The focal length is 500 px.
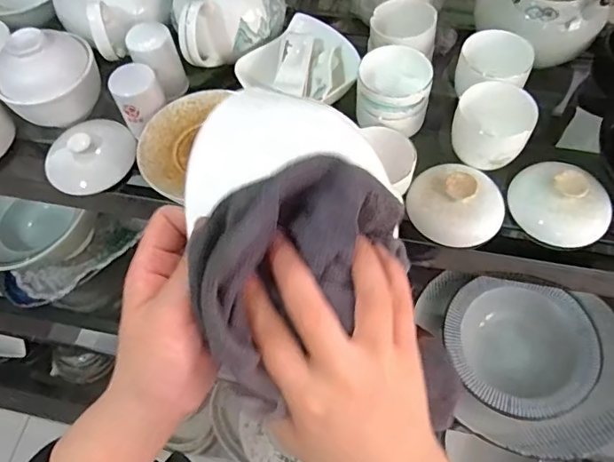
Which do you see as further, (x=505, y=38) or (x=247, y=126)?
(x=505, y=38)

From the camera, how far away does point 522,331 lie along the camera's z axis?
726 millimetres

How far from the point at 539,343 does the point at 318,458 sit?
22.02 inches

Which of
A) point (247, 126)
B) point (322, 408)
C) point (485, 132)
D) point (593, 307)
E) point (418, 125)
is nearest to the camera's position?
point (322, 408)

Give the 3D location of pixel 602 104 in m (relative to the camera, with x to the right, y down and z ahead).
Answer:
(0.329, -0.141, 0.558)

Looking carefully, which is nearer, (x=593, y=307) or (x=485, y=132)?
(x=485, y=132)

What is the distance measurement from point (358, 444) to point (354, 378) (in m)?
0.03

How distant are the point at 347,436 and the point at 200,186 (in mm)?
158

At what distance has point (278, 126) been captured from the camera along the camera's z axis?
0.33 m

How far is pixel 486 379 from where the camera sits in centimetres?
72.1

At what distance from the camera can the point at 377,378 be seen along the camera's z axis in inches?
10.13

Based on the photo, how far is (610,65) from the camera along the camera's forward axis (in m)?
0.55

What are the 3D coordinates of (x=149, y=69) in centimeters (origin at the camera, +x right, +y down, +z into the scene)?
(-16.6, -17.0, 52.9)

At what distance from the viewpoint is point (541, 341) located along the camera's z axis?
717 mm

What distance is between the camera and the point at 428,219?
0.49 m

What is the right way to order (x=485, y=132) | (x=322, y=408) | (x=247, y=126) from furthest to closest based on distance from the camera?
(x=485, y=132) → (x=247, y=126) → (x=322, y=408)

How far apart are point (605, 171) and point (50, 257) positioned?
792 millimetres

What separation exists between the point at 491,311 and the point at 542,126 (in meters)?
0.27

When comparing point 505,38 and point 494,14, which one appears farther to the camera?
point 494,14

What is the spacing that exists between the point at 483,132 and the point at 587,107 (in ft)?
0.58

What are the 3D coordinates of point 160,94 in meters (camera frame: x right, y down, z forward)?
(-0.156, -0.145, 0.532)

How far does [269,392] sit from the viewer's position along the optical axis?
263mm

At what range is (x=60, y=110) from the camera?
54.6 centimetres
